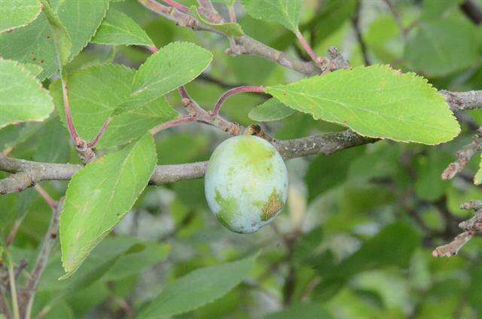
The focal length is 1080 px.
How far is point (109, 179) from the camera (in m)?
0.327
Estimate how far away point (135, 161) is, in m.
0.330
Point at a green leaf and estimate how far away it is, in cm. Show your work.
Position in the image: (374, 104)
Endpoints: (267, 87), (457, 122)
Size in the image = √((457 − 267)² + (122 − 87)²) = 193 px
Physical size ≈ 5.8 cm
Distance from the camera = focal length × physical size ÷ size in the image = 1080 × 5.8 ÷ 193 = 32.5 cm
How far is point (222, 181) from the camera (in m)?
0.333
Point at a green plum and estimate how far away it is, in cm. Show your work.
Position in the image: (245, 183)
Endpoints: (245, 233), (247, 135)
Size in the image = √((247 − 245)² + (233 − 135)²) = 98 px
Physical size ≈ 3.0 cm
Distance from the camera = focal length × physical size ÷ size in the image = 1080 × 3.0 ÷ 98 = 33.1 cm
